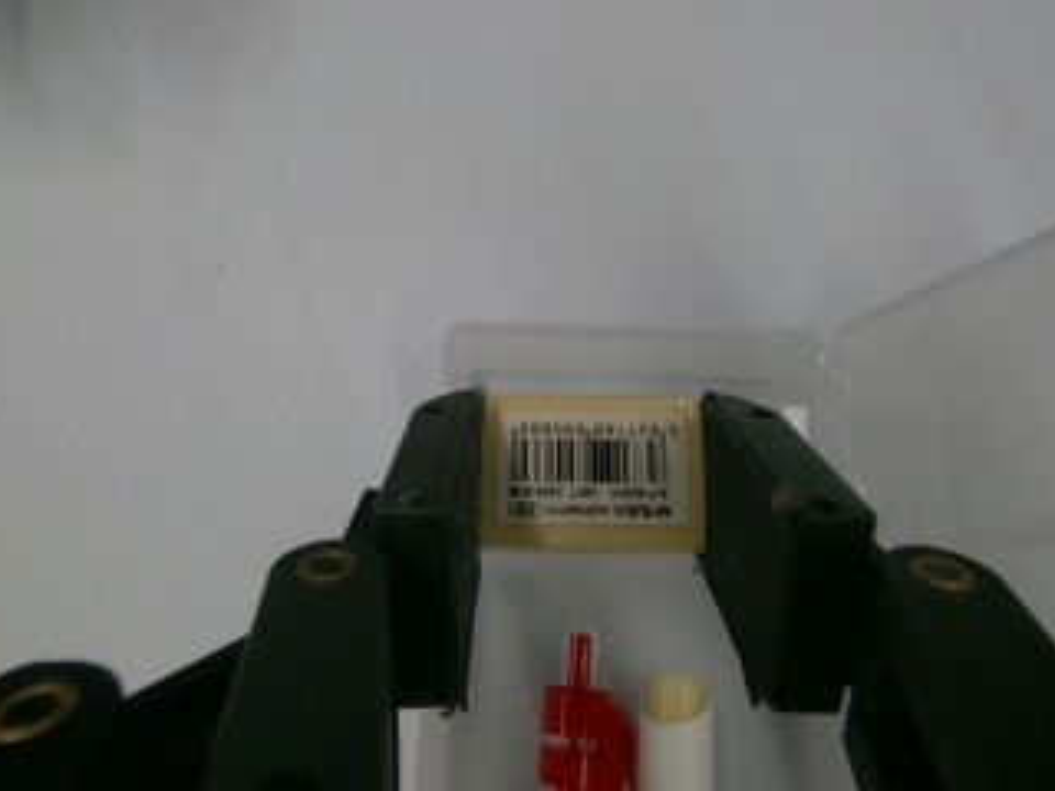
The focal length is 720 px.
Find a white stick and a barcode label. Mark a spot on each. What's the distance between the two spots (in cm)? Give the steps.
White stick: at (680, 720), depth: about 11.9 cm
Barcode label: at (588, 449), depth: about 9.6 cm
Offset in the image plane: about 5.0 cm
Depth offset = 11.9 - 9.6 = 2.3 cm
Distance = sqrt(offset in the image plane^2 + depth offset^2) = sqrt(5.0^2 + 2.3^2) = 5.5 cm
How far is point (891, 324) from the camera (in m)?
0.158
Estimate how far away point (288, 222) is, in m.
0.168
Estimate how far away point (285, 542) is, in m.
0.142
